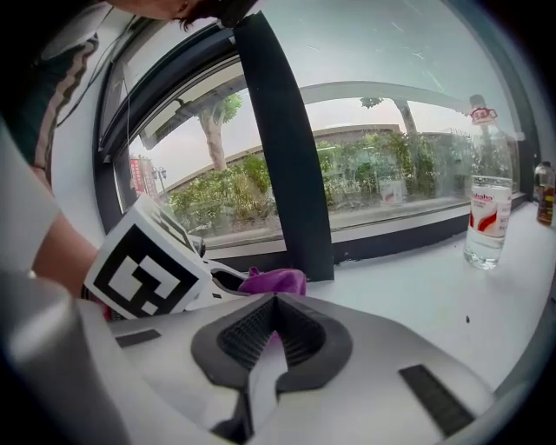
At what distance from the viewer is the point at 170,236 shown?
74 millimetres

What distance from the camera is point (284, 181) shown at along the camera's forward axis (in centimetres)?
18.9

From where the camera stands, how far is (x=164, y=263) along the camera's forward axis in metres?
0.063

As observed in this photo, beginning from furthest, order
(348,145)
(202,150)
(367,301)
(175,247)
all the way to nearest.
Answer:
(202,150) → (348,145) → (367,301) → (175,247)

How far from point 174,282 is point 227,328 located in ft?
0.144

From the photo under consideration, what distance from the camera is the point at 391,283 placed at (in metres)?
0.169

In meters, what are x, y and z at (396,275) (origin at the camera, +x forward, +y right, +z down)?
(0.179, 0.211, 0.088)

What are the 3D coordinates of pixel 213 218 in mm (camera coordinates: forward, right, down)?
(396, -207, -26)

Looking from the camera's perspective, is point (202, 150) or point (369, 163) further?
point (202, 150)

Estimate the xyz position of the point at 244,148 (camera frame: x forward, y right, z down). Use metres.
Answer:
(0.321, -0.091, -0.213)

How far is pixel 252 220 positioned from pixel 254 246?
3.00 inches

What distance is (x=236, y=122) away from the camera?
303 millimetres

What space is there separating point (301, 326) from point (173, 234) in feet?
0.357

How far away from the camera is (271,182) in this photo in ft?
0.634

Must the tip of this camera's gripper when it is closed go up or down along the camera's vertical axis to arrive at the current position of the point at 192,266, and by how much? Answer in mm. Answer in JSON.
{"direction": "up", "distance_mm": 28}

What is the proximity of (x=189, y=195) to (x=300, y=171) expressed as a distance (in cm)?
39.4

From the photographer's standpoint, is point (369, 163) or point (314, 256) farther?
point (369, 163)

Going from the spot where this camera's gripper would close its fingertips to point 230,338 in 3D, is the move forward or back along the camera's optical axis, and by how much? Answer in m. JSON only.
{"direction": "back", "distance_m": 0.051}

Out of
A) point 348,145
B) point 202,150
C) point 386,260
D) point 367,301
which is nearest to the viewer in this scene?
point 367,301

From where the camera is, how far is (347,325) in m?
0.055

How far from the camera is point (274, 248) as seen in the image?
30.2cm

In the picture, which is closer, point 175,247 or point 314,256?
point 175,247

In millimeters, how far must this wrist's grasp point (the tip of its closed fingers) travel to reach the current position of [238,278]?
92

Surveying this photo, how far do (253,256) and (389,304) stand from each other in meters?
0.271

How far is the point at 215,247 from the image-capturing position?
404 mm

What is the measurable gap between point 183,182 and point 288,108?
41.2cm

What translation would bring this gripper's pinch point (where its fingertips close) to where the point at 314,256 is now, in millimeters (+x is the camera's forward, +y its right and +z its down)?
(110, 69, -1)
